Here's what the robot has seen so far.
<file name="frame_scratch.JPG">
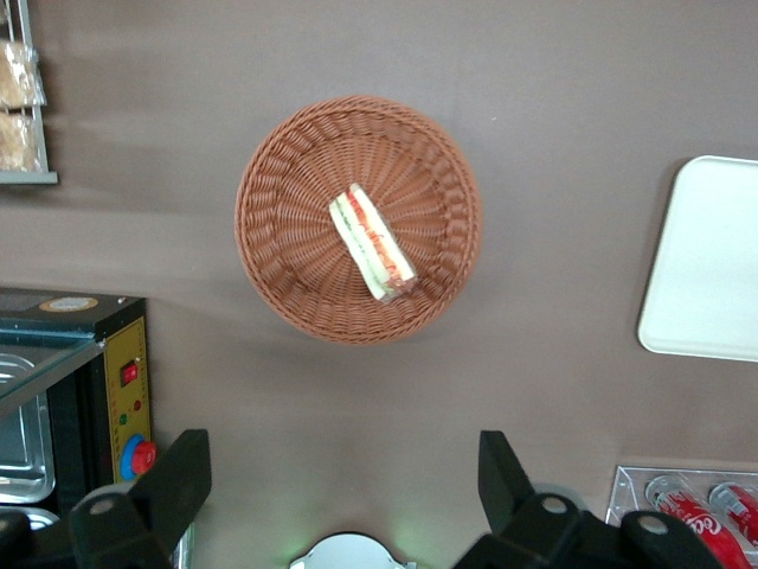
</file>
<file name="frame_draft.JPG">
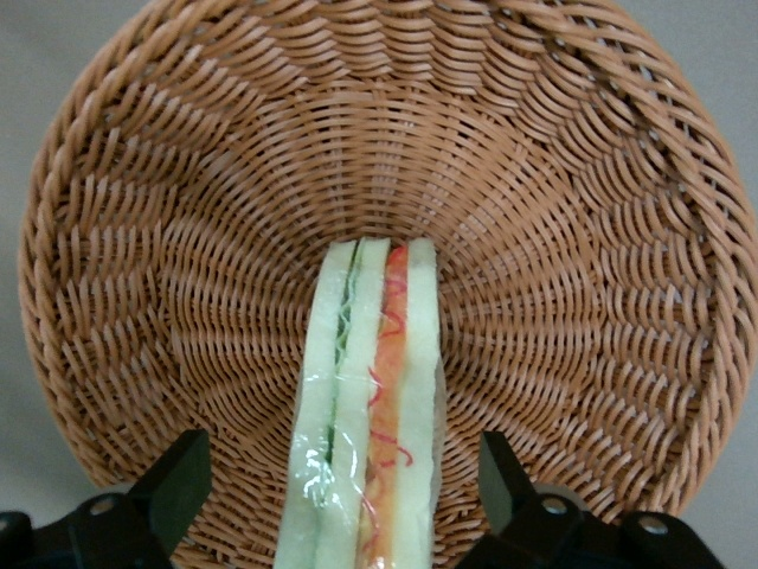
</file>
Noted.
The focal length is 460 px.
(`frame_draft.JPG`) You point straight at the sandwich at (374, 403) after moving 0.009 metres to the right and 0.013 metres up.
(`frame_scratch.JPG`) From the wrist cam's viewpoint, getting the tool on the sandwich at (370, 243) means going up.
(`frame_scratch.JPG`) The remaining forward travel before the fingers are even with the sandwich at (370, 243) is 0.365 metres.
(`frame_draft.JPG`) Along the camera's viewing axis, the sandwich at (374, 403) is 0.162 metres out.
